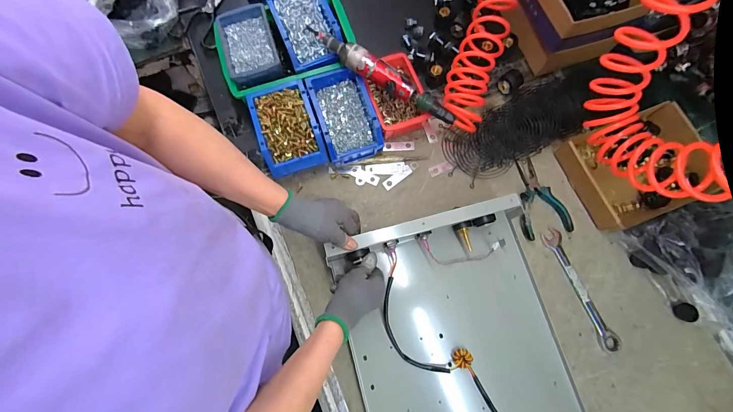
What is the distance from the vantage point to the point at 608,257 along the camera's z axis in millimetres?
592

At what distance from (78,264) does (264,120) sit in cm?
43.0

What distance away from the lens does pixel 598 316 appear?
0.56 m

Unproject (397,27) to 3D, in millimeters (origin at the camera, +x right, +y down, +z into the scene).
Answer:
(67, -385, 722)

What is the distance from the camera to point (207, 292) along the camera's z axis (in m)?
0.28

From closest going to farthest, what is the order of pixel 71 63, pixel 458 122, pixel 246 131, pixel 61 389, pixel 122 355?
pixel 61 389
pixel 122 355
pixel 71 63
pixel 458 122
pixel 246 131

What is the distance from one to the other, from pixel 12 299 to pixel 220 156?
26.1cm

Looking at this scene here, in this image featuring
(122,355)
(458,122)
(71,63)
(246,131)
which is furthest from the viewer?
(246,131)

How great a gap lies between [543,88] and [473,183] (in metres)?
0.25

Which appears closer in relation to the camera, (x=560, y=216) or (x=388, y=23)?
(x=560, y=216)

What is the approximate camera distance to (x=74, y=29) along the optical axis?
24.0cm

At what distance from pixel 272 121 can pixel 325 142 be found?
0.10m

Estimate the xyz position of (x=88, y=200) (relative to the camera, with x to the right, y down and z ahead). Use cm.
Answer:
(-17.2, -0.4, 20.8)

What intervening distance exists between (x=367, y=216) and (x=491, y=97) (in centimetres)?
35.0

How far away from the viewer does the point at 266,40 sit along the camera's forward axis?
63.1 centimetres

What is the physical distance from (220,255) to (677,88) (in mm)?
885

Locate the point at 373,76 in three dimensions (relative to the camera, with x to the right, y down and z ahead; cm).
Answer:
(1.2, -22.4, 57.9)

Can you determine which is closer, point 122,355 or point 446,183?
point 122,355

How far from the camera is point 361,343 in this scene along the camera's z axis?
546 millimetres

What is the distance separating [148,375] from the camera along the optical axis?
21.1 centimetres

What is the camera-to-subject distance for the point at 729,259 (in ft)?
1.80

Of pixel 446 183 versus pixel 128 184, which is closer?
pixel 128 184

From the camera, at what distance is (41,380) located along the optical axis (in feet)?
0.54
